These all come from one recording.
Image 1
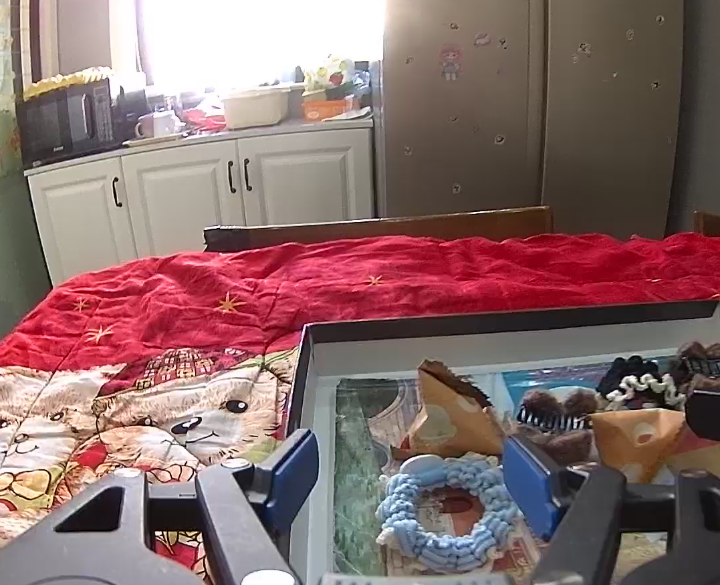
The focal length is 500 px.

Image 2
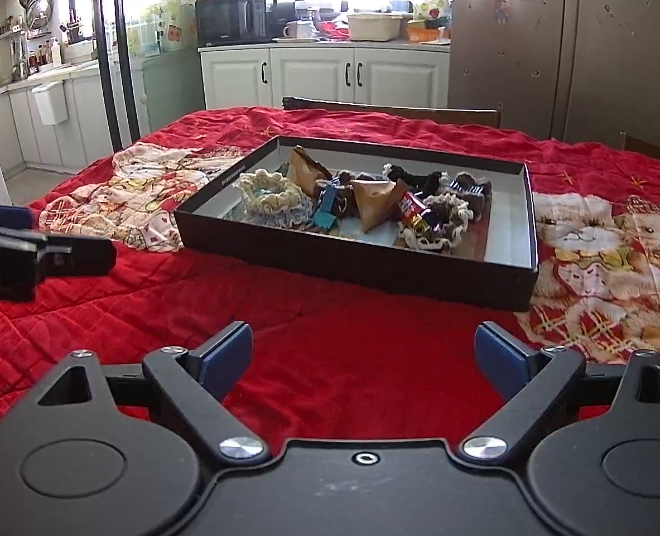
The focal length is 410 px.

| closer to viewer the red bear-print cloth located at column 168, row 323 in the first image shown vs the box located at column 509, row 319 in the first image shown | The box. |
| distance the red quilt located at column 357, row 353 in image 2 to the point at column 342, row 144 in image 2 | 31.0 cm. |
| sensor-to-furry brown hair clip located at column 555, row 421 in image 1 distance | 23.3 cm. |
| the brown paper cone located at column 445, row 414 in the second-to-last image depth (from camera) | 22.9 cm. |
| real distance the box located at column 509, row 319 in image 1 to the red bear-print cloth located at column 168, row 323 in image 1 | 27.9 cm. |
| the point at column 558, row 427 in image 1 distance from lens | 22.8 cm. |
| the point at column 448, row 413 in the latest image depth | 23.0 cm. |
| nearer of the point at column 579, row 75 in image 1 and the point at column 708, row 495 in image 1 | The point at column 708, row 495 in image 1. |
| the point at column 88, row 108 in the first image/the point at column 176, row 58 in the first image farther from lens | The point at column 176, row 58 in the first image. |
